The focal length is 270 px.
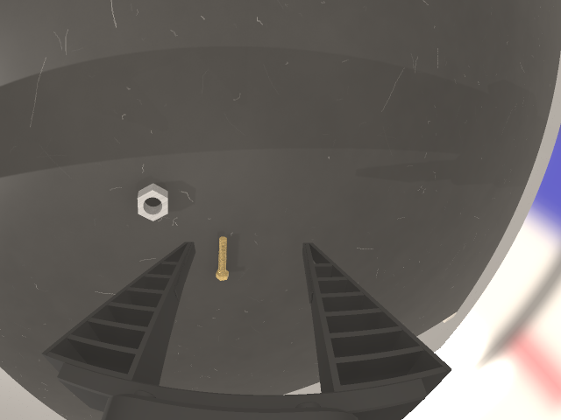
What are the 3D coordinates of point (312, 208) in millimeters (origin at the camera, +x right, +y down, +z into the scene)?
(26, -1, 219)

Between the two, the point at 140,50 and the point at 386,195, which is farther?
the point at 386,195

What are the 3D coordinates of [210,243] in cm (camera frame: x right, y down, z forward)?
(-5.2, 2.5, 19.9)

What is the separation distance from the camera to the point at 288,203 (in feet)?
0.680

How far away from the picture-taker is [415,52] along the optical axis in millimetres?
177

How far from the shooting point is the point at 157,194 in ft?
0.505

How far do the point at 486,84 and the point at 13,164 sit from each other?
1.419 ft

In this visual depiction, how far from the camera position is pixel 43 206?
13.3 centimetres

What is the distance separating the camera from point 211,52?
133mm

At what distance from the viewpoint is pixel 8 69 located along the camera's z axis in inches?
3.33

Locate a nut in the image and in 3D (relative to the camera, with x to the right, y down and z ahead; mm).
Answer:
[152,210], at (-82, 0, 163)

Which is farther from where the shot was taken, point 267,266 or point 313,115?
point 267,266

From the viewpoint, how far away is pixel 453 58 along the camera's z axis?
0.630ft

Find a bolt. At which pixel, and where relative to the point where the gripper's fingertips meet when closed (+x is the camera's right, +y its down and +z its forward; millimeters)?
[223, 251], offset (-29, 15, 85)

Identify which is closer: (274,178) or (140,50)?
(140,50)

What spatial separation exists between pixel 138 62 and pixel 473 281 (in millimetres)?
735

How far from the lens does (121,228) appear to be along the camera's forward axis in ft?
0.542

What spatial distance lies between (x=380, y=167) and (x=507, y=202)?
1.303ft

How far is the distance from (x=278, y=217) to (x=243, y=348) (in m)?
0.182
